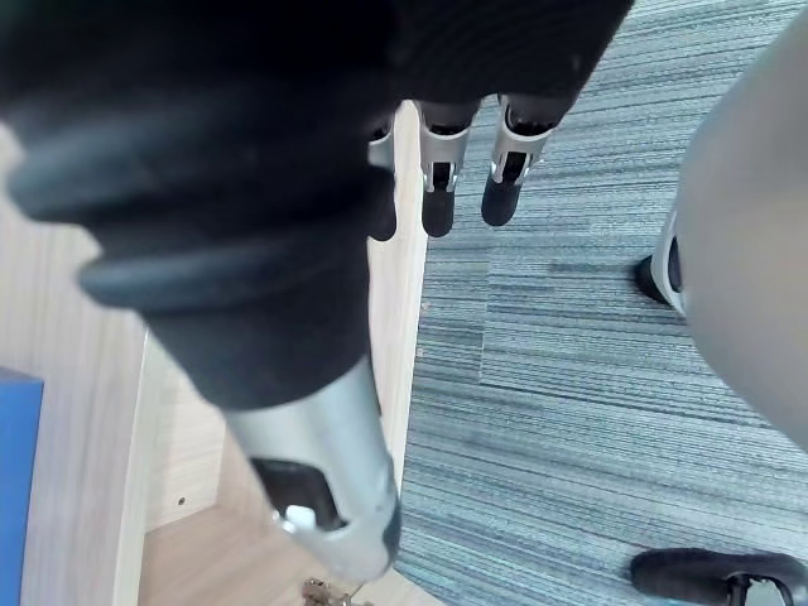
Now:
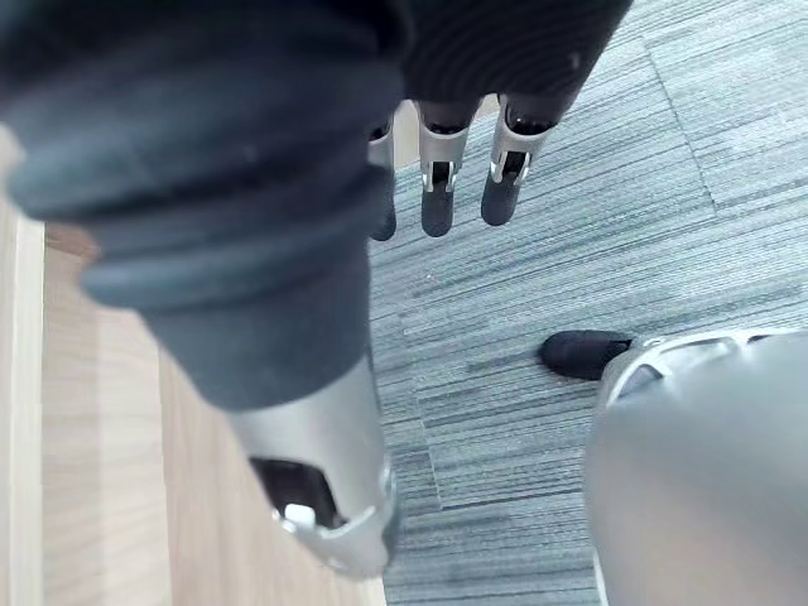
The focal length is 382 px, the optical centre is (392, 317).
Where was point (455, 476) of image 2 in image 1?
[501, 360]
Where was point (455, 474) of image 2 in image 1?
[502, 358]
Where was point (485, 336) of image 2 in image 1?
[581, 238]
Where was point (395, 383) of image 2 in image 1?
[472, 262]
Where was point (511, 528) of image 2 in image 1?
[540, 417]
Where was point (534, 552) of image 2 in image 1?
[554, 443]
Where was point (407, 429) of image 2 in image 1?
[469, 308]
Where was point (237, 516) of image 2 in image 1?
hidden
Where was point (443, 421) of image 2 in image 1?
[507, 309]
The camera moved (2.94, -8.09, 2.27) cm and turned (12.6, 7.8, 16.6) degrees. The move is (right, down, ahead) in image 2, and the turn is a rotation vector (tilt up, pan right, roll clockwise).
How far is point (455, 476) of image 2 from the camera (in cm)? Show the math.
Same point in image 1: (501, 360)
Lens distortion: small
Without the rotation = (501, 360) rotated by (-12.6, -7.8, -16.6) degrees = (470, 418)
Parallax in y = 418 - 476 = -58 px
Pixels from centre = 418 - 317 = 101 px
Depth = (focal length · move down - pixels from centre · move ahead) / parallax = (382 · (-8.09) - 101 · 2.27) / (-58) = (-3090.38 - 229.27) / (-58) = -3319.65 / (-58) = 57.2 cm
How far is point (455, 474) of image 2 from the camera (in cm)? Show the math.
Same point in image 1: (502, 358)
Lens distortion: small
Without the rotation = (502, 358) rotated by (-12.6, -7.8, -16.6) degrees = (470, 416)
Parallax in y = 416 - 474 = -58 px
Pixels from centre = 416 - 317 = 99 px
Depth = (focal length · move down - pixels from centre · move ahead) / parallax = (382 · (-8.09) - 99 · 2.27) / (-58) = (-3090.38 - 224.73) / (-58) = -3315.11 / (-58) = 57.2 cm
